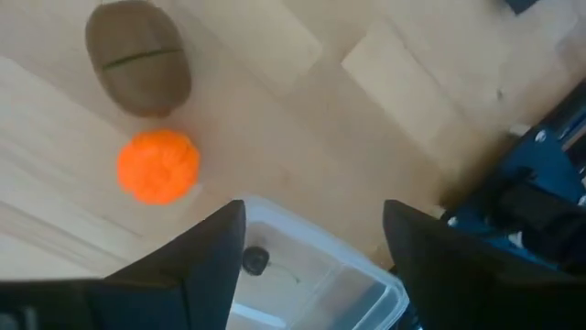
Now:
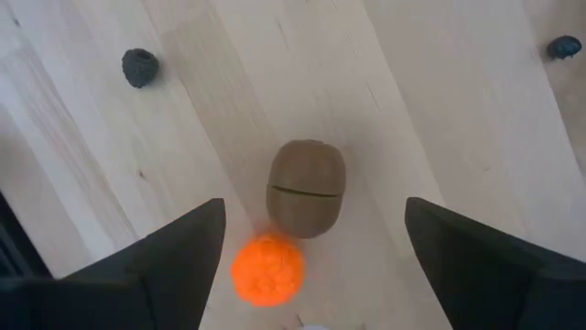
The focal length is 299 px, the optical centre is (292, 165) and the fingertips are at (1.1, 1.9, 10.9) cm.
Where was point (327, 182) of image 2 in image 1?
[152, 35]
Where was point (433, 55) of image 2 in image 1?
out of view
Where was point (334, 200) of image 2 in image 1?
[173, 53]
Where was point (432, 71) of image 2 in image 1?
out of view
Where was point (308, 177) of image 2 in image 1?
[130, 40]
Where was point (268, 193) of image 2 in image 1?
[101, 79]
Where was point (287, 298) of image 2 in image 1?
[189, 179]
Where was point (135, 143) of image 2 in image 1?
out of view
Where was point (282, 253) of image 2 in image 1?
[158, 140]
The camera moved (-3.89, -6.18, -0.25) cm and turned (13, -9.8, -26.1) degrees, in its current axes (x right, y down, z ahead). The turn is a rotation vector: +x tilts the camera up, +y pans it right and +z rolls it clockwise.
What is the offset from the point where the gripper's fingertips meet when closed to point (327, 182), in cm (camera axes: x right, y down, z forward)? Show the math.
Match in image 1: (152, 35)
Lens distortion: small
With the camera's turn undone = (152, 35) rotated by (-13, 9.8, 26.1) degrees = (264, 81)
Disparity in y = 81 − 182 = -101 px
Pixels from centre = 81 − 165 = -84 px
Depth = (focal length × move down − pixels from centre × move ahead) ÷ disparity = (299 × (-6.18) − (-84) × (-0.25)) ÷ (-101) = (-1847.82 − 21) ÷ (-101) = -1868.82 ÷ (-101) = 18.5 cm
Right of the camera = (x − centre x) × depth ÷ focal length = (327 − 292) × 18.5 ÷ 299 = 2.2 cm
Down from the camera = (y − centre y) × depth ÷ focal length = (182 − 165) × 18.5 ÷ 299 = 1.1 cm
From the fingertips = (right, down, depth) − fingertips = (2.2, 1.1, 18.5) − (1.1, 1.9, 10.9) = (1.1, -0.8, 7.6) cm
Between the fingers? no
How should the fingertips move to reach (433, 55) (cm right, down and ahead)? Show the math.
Match in image 1: out of view, so can't triangulate
Depth ≈ 20.2 cm
Right of the camera = (x − centre x) × depth ÷ focal length = (433 − 292) × 20.2 ÷ 299 = 9.5 cm
Down from the camera = (y − centre y) × depth ÷ focal length = (55 − 165) × 20.2 ÷ 299 = -7.4 cm
From the fingertips = (right, down, depth) − fingertips = (9.5, -7.4, 20.2) − (1.1, 1.9, 10.9) = (8.4, -9.3, 9.3) cm
Between the fingers? no
